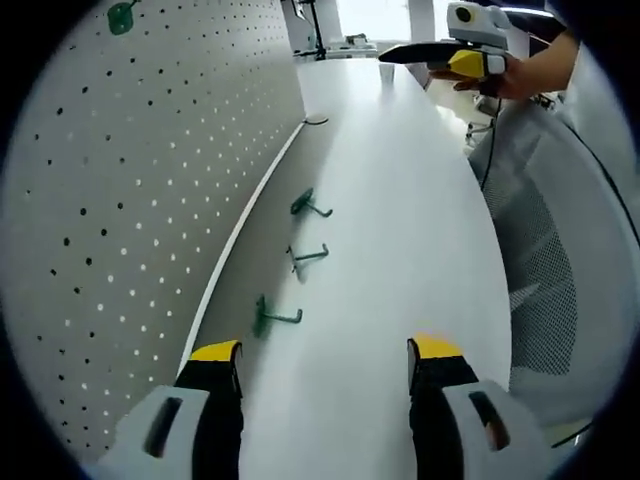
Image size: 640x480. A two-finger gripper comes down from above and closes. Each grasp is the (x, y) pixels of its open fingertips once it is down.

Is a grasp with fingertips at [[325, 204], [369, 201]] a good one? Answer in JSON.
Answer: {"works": false, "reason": "misses"}

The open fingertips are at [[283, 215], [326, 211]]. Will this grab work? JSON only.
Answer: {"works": false, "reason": "slips"}

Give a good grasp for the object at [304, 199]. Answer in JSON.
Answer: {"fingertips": [[286, 205], [327, 202]]}

